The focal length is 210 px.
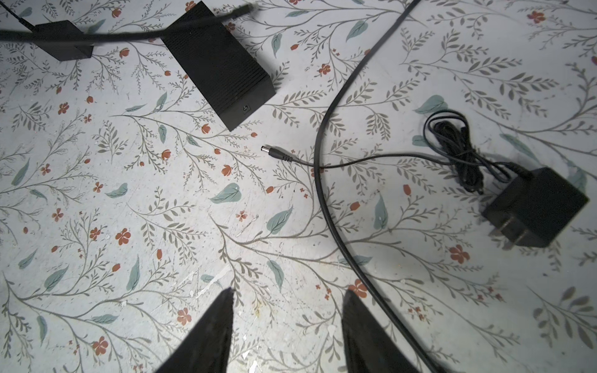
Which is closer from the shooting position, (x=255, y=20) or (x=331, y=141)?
(x=331, y=141)

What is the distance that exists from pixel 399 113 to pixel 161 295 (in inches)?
11.51

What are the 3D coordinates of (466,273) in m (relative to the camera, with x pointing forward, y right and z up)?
(0.175, 0.150, -0.072)

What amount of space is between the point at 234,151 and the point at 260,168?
0.04 meters

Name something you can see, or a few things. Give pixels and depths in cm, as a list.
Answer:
- plug [271, 151]: 21.5 cm
- large adapter [532, 207]: 15.7 cm
- port [247, 108]: 22.6 cm

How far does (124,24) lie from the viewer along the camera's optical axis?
29.9cm

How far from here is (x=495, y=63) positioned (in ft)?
0.69

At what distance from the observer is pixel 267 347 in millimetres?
183

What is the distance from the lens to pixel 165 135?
24.7 cm

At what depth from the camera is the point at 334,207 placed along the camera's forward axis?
202 mm

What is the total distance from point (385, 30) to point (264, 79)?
0.15 metres

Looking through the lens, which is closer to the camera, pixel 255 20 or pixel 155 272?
pixel 155 272

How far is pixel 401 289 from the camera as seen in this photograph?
179 millimetres

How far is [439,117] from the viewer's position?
194mm

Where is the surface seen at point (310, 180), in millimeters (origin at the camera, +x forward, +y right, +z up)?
(211, 23, 2)

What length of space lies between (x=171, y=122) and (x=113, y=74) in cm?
12.1

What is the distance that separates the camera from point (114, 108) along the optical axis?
0.27 m
